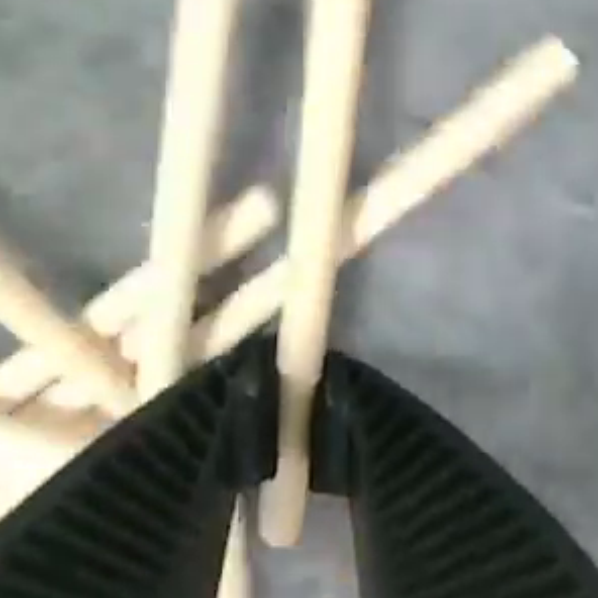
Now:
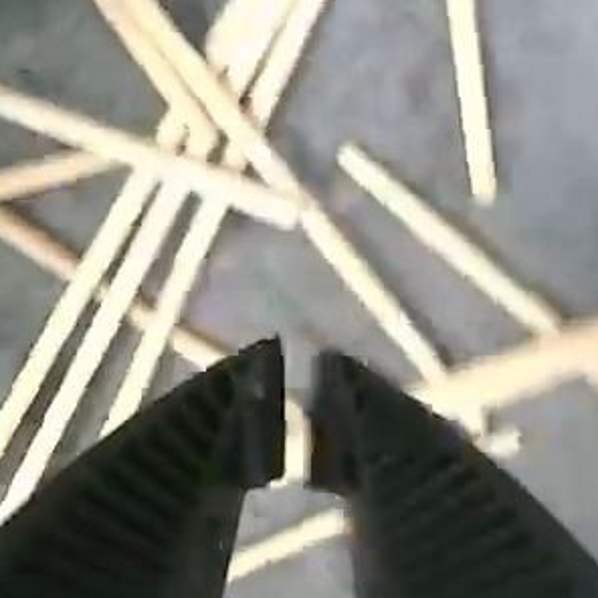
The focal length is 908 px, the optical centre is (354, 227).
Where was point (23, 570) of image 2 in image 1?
on the gripper
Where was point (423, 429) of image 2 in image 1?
on the gripper
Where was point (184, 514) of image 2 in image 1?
on the gripper
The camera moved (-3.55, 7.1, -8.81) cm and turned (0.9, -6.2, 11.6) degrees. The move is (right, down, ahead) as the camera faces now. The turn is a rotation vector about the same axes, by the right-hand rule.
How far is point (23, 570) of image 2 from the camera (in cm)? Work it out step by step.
Match in image 1: it moves with the camera, so can't triangulate
Estimated depth ≈ 8.6 cm
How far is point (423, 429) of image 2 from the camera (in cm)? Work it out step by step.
Match in image 1: it moves with the camera, so can't triangulate
Estimated depth ≈ 11.0 cm
